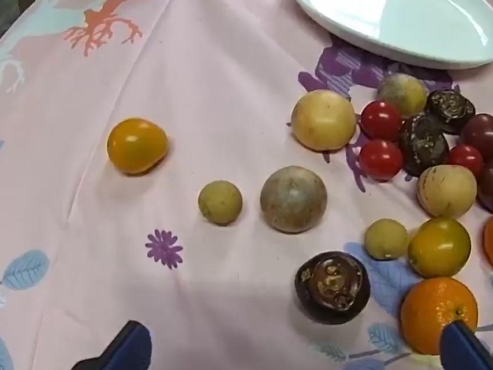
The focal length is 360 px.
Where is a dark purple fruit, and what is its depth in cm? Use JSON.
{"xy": [333, 283], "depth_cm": 19.3}
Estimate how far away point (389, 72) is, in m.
0.297
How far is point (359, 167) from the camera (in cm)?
24.8
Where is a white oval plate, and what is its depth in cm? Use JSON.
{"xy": [391, 4], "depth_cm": 34.6}
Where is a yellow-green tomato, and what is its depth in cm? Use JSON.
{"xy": [218, 200], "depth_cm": 20.9}
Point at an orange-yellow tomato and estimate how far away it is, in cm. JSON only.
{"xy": [138, 142], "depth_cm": 21.5}
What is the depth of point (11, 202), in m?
0.209
